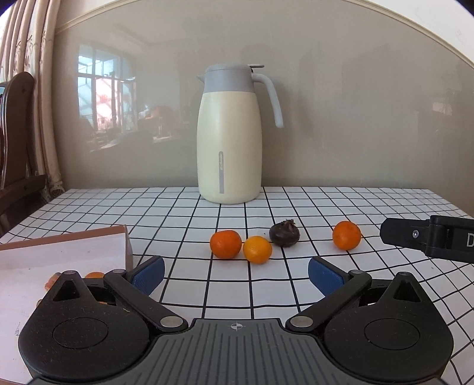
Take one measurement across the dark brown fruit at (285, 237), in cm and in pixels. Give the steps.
True size ≈ 3.6 cm
Endpoints: (279, 222), (289, 246)
Apparent size = √((289 − 279)² + (246 − 222)²) = 26 px
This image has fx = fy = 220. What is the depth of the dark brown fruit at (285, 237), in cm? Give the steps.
Depth = focal length × true size / apparent size = 220 × 3.6 / 26 = 30.5 cm
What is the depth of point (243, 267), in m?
0.27
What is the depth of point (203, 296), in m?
0.22
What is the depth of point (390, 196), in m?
0.48
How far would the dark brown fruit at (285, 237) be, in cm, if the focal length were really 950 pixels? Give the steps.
Depth = focal length × true size / apparent size = 950 × 3.6 / 26 = 131.5 cm
